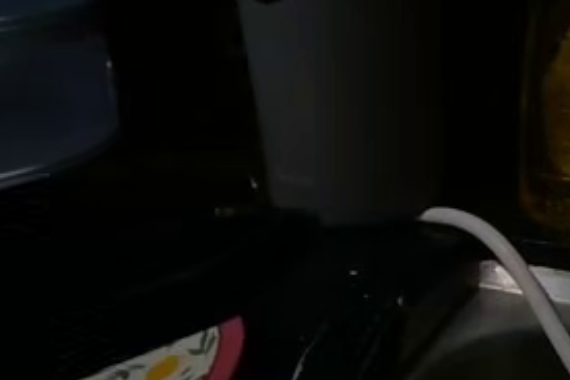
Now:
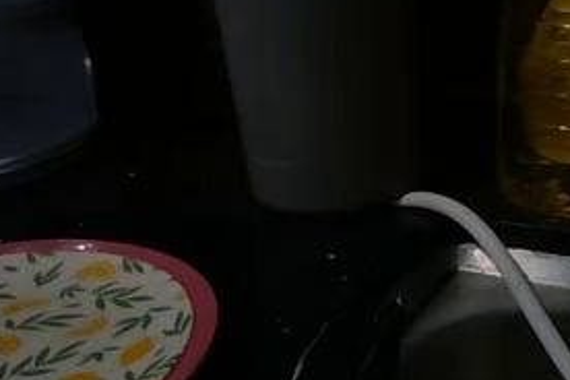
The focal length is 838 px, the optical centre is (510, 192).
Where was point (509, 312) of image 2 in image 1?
[530, 330]
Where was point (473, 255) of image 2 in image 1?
[495, 271]
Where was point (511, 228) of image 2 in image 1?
[532, 245]
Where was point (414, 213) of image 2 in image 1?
[435, 229]
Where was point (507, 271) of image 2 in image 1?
[528, 289]
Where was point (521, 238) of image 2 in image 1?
[543, 256]
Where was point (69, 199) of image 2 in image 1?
[90, 208]
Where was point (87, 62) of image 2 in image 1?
[109, 70]
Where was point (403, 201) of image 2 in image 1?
[424, 217]
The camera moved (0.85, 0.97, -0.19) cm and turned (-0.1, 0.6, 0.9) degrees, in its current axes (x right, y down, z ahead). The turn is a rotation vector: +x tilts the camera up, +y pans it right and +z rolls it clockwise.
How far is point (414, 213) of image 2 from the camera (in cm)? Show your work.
Same point in image 1: (435, 229)
Lens distortion: small
Without the rotation = (435, 229) rotated by (0.1, -0.6, -0.9) degrees = (427, 229)
Parallax in y = 229 - 213 = 16 px
Pixels from centre = 229 - 192 = 37 px
Depth = (focal length · move down - pixels from centre · move ahead) / parallax = (838 · 0.97 - 37 · (-0.19)) / 16 = (812.86 - (-7.03)) / 16 = 819.89 / 16 = 51.2 cm
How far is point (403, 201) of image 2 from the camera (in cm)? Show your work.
Same point in image 1: (424, 217)
Lens distortion: small
Without the rotation = (424, 217) rotated by (0.1, -0.6, -0.9) degrees = (416, 217)
Parallax in y = 217 - 201 = 16 px
Pixels from centre = 217 - 192 = 25 px
Depth = (focal length · move down - pixels from centre · move ahead) / parallax = (838 · 0.97 - 25 · (-0.19)) / 16 = (812.86 - (-4.75)) / 16 = 817.61 / 16 = 51.1 cm
